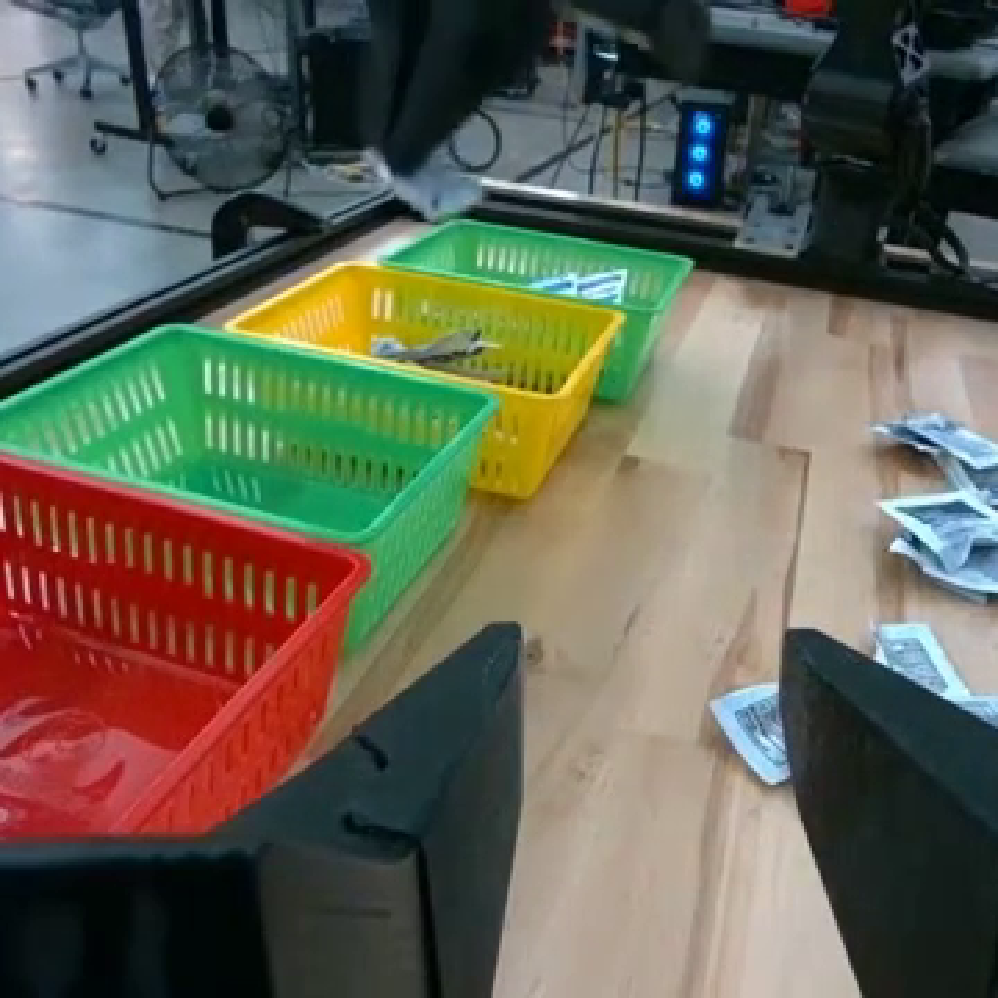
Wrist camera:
Along the gripper's pointing direction, the yellow basket at (359,303) lies ahead of the fingertips by 39.3 centimeters.
For alignment with the red basket at (12,650), the direction of travel is left.
The side offset from the fingertips to the yellow basket at (359,303) works out to 13.0 centimeters to the left.
Looking through the camera, the red basket at (12,650) is about 28.7 centimeters away.
